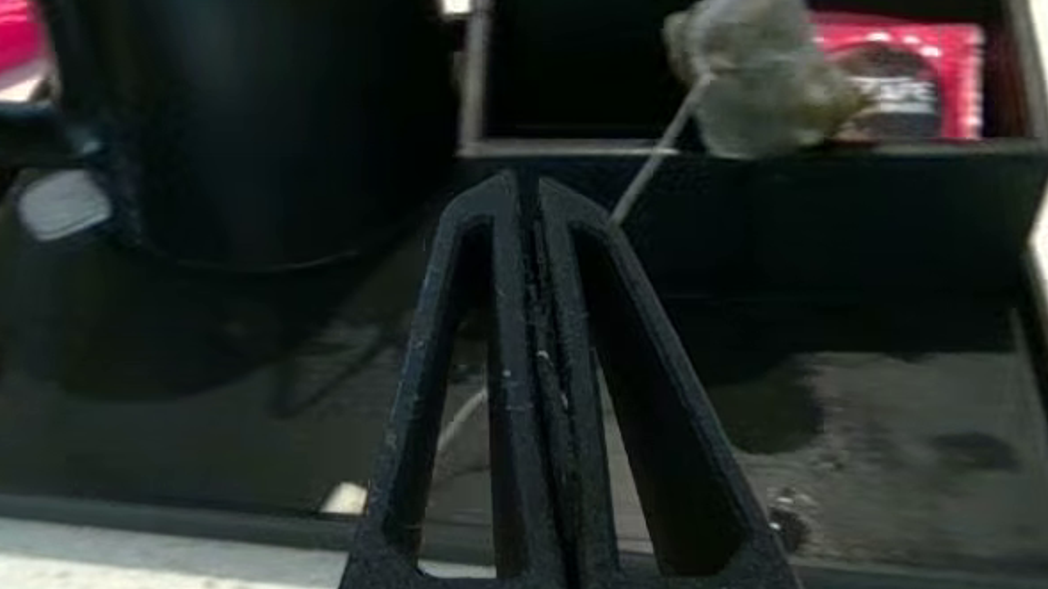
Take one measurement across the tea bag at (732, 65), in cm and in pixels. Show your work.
True span ≈ 3.5 cm
Endpoints: (687, 83), (814, 35)
Span in pixels = sqrt((814 - 687)^2 + (83 - 35)^2) = 136 px
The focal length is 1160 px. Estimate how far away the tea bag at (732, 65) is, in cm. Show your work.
Depth = focal length * true span / span in pixels = 1160 * 3.5 / 136 = 29.9 cm
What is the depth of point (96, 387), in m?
0.36
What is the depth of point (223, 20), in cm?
32.3
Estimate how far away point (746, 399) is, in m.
0.34
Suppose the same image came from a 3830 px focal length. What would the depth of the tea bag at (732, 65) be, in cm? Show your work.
Depth = focal length * true span / span in pixels = 3830 * 3.5 / 136 = 98.6 cm
